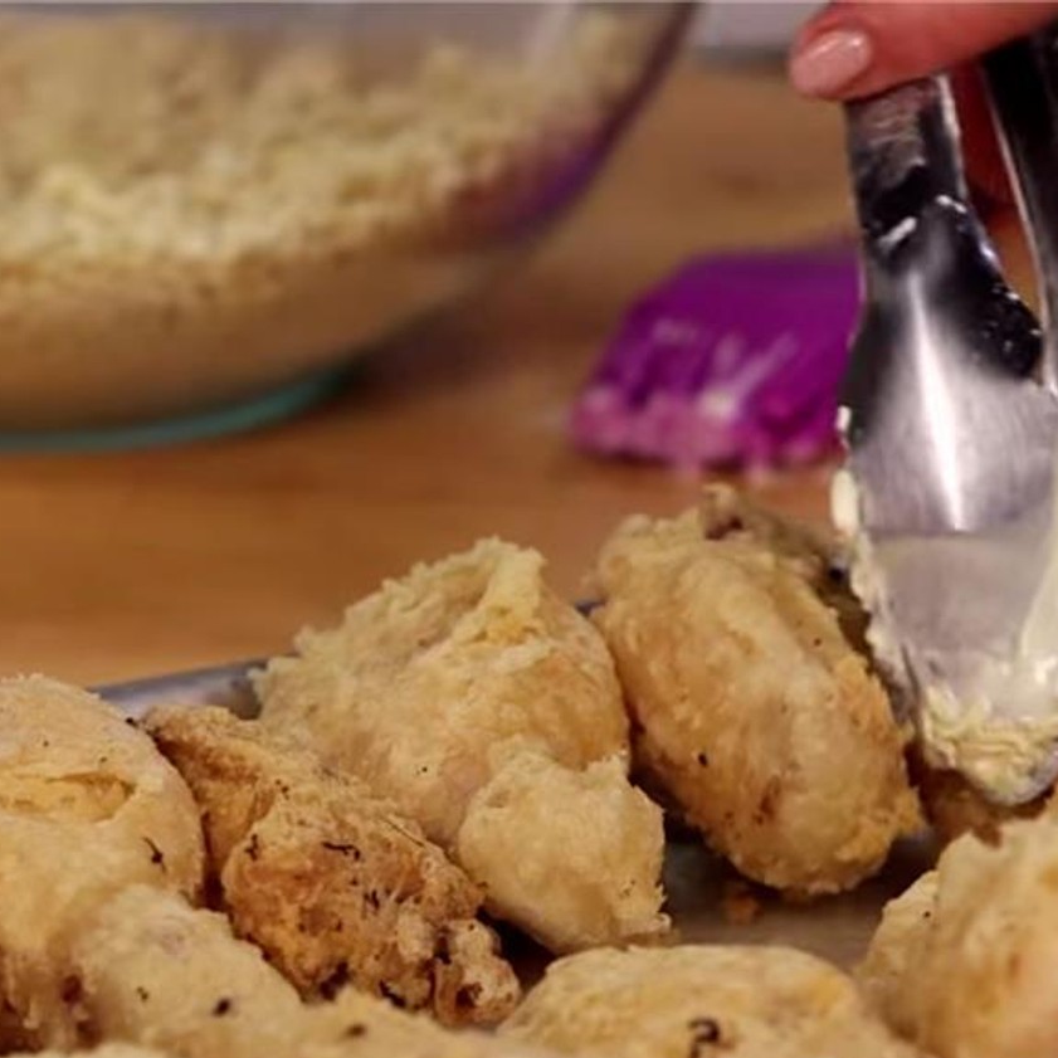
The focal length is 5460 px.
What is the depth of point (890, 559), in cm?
101.0
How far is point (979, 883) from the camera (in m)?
0.876
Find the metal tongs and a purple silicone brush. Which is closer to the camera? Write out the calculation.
Metal tongs: at (1022, 437), depth ≈ 101.7 cm
Purple silicone brush: at (727, 364), depth ≈ 130.7 cm
Comparison: 101.7 < 130.7
Answer: metal tongs
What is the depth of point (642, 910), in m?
0.963
